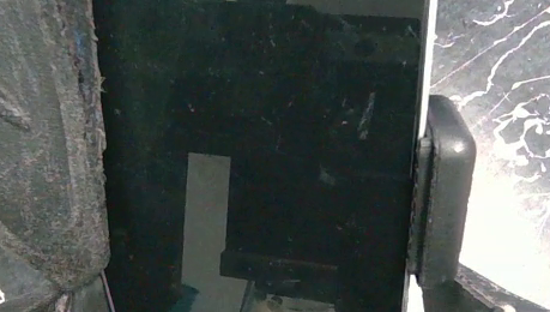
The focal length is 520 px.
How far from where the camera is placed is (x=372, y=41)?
0.095 m

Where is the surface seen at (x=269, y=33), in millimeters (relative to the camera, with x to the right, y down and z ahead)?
(-1, -22, 95)

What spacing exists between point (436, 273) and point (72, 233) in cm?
7.3

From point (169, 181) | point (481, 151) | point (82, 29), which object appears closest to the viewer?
point (82, 29)

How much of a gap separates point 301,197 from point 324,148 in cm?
1.2

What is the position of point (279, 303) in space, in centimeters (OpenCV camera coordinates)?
(0.1, 3.4, 11.7)

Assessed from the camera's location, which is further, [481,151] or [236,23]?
[481,151]

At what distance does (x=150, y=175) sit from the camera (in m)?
0.107

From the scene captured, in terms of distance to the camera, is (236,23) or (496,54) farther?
(496,54)

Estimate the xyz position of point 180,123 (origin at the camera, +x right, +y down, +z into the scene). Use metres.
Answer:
(-0.018, -0.006, 0.102)

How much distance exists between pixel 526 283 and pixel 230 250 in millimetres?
274

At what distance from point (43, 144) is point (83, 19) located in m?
0.022

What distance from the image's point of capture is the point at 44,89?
87mm

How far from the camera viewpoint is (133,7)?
3.73 inches

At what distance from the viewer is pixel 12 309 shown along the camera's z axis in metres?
0.100

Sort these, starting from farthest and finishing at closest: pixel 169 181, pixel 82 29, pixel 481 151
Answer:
1. pixel 481 151
2. pixel 169 181
3. pixel 82 29

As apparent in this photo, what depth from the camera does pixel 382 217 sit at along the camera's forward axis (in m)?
0.106

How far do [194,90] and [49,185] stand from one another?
31mm

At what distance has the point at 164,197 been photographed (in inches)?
4.28

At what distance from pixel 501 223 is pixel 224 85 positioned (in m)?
0.284

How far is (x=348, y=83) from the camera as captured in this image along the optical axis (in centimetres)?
9.8

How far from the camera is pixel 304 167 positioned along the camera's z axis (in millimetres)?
104
